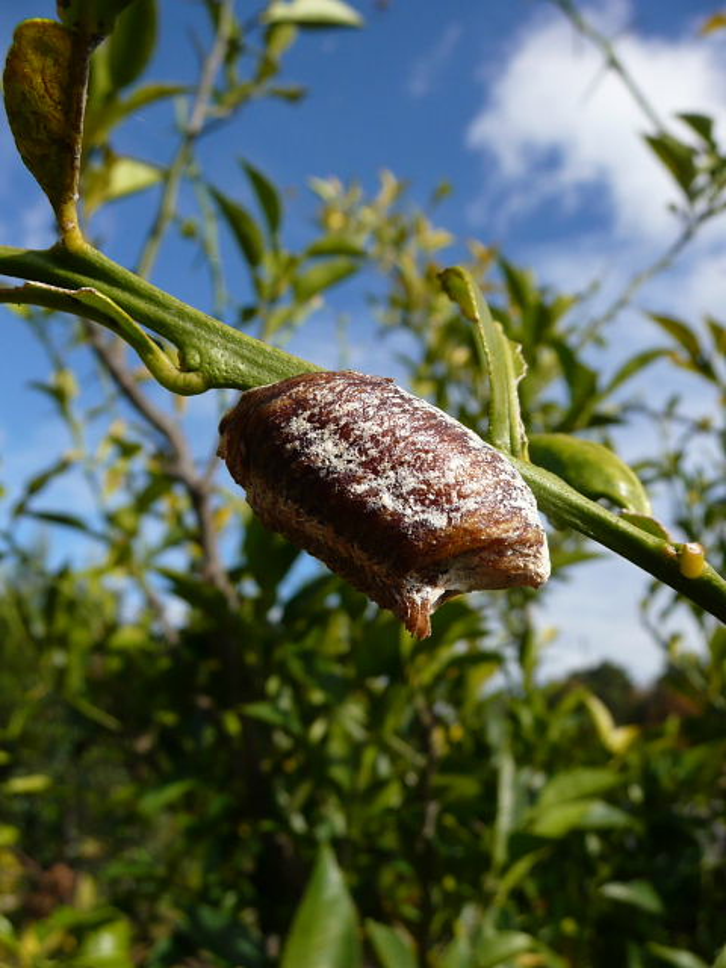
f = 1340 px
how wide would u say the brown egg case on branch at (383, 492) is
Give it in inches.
Approximately 0.6 inches.
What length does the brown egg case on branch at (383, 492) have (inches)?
Approximately 1.1 inches.
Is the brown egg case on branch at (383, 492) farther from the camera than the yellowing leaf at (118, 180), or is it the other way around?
The yellowing leaf.
